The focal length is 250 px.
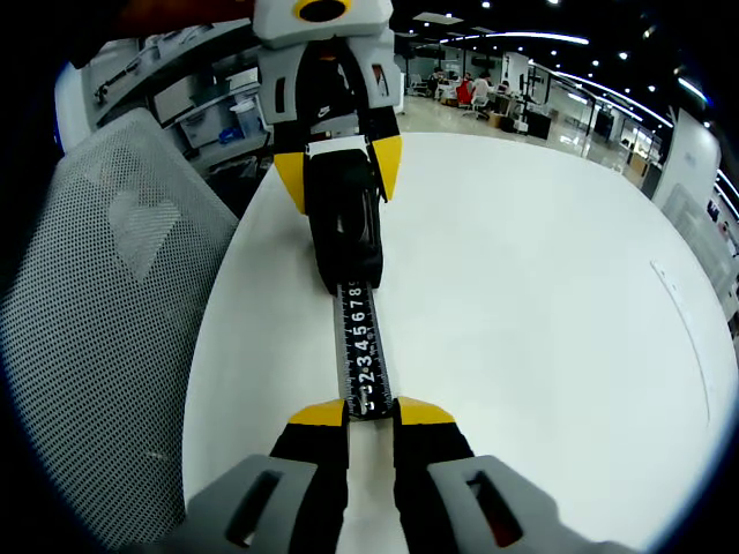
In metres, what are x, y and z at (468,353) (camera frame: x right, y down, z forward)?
(0.060, 0.044, 0.142)

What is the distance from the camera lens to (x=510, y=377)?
0.128 metres

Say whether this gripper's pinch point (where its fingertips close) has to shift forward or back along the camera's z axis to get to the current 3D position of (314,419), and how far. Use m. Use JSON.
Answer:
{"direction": "back", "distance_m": 0.043}

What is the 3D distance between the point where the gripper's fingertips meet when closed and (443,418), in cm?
4.9

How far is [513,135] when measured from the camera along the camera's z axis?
3.007 meters

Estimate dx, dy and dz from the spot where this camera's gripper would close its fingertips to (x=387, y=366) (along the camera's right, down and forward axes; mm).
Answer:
(4, -13, 15)

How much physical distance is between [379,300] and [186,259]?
190mm

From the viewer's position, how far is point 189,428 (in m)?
0.108

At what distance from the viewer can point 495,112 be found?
3248mm

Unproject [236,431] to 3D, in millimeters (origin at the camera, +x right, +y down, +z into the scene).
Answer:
(-84, 89, 112)

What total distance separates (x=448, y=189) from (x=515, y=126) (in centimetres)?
462.9

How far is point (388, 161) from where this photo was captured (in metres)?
0.149

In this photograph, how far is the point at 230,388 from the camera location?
131mm

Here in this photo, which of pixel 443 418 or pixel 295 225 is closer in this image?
pixel 443 418

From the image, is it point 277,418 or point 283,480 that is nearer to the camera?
point 283,480

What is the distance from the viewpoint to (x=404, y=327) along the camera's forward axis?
0.157m

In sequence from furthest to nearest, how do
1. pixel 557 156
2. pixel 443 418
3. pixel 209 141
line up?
pixel 209 141 → pixel 557 156 → pixel 443 418

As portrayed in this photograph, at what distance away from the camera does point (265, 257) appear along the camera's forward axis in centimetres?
20.9

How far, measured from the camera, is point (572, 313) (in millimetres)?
152

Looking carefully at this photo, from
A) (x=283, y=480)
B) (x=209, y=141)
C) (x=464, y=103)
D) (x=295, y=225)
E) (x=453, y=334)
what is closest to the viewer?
(x=283, y=480)

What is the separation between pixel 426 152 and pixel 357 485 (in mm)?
433

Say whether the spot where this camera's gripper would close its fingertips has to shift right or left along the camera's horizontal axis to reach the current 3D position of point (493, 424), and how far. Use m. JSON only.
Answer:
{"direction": "right", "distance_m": 0.065}

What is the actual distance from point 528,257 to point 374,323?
15.9 centimetres

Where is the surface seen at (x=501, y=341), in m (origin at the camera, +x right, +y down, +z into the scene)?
(0.086, 0.038, 0.145)

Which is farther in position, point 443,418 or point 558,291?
point 558,291

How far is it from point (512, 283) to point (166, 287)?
297 millimetres

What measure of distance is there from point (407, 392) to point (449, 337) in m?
0.046
